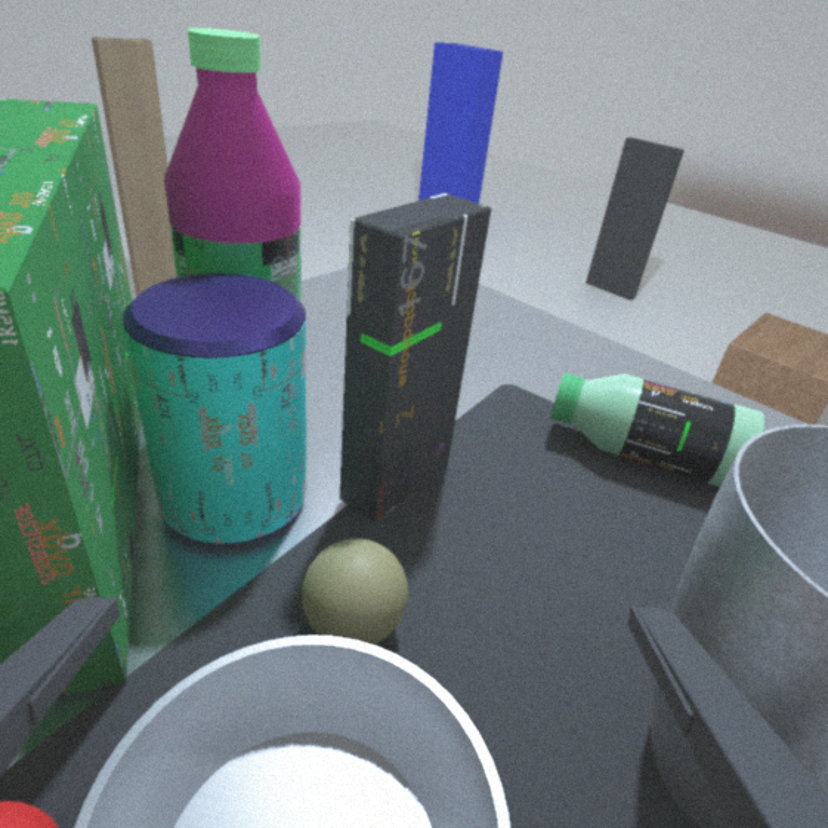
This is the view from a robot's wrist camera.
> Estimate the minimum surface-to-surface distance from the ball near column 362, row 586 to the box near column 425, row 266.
about 3.9 cm
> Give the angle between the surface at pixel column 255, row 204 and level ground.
about 87 degrees
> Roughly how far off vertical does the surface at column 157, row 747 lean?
about 15 degrees
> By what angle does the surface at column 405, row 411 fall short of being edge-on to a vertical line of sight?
about 0 degrees
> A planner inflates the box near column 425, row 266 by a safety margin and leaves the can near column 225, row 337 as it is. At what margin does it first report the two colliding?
about 1.7 cm
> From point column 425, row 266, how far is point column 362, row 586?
about 12.8 cm
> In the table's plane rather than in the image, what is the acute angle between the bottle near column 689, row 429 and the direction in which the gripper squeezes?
about 22 degrees
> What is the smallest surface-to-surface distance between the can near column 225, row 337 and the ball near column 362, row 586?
about 4.3 cm
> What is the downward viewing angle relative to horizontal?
about 35 degrees
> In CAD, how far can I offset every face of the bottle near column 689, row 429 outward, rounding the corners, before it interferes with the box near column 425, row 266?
about 7.2 cm
